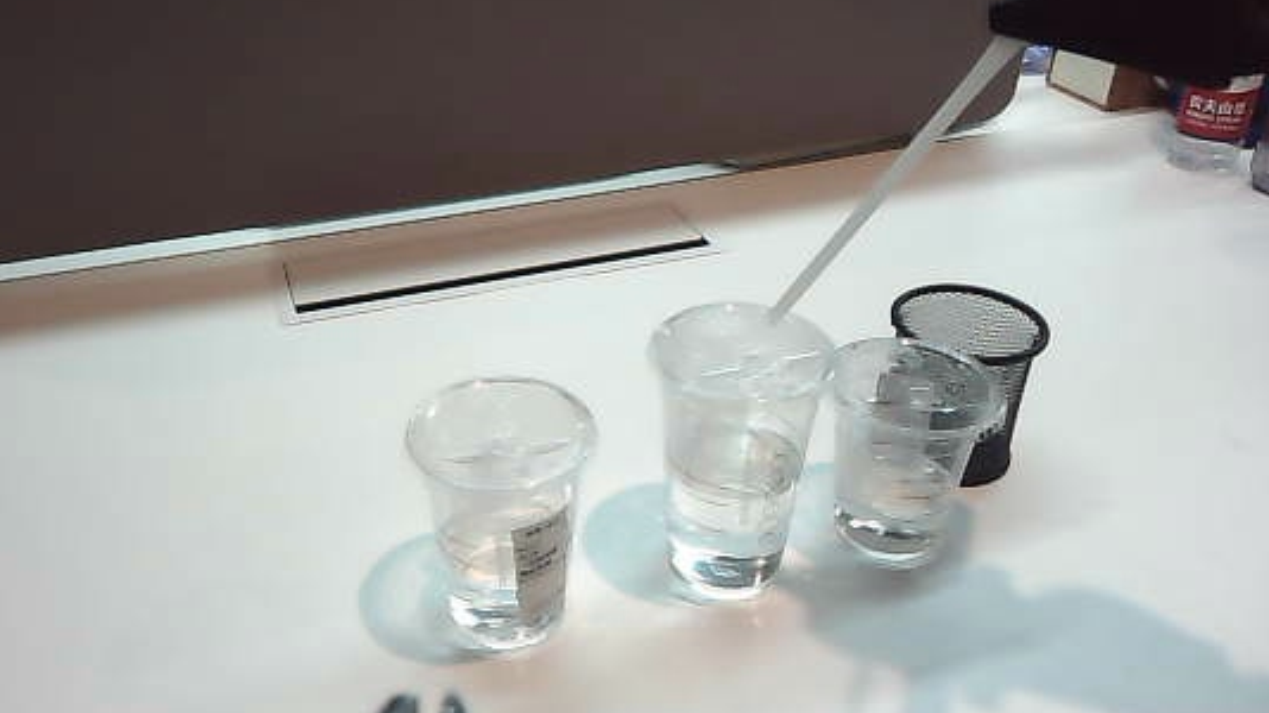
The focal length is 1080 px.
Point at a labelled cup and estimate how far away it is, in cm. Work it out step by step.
Location: (502, 445)
Endpoints: (501, 379), (501, 647)
Size in pixels = 647 − 379 = 268 px
True size ≈ 14.3 cm
Depth = focal length × true size / size in pixels = 1080 × 14.3 / 268 = 57.6 cm
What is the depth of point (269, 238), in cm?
101.3
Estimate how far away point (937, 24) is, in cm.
109.0
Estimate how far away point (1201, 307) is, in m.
0.871
